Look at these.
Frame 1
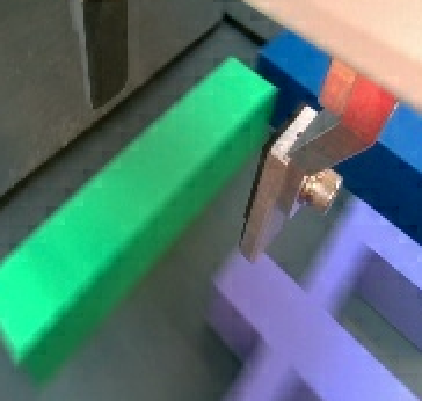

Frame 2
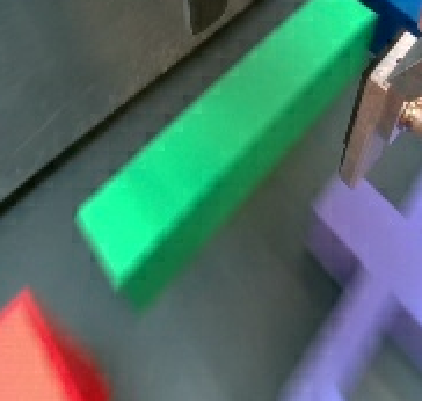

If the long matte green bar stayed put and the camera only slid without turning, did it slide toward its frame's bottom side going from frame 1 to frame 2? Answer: Yes
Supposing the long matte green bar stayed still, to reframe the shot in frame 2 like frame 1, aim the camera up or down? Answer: Up
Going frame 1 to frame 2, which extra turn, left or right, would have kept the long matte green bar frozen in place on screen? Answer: Right
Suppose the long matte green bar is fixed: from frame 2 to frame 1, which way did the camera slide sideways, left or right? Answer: Right
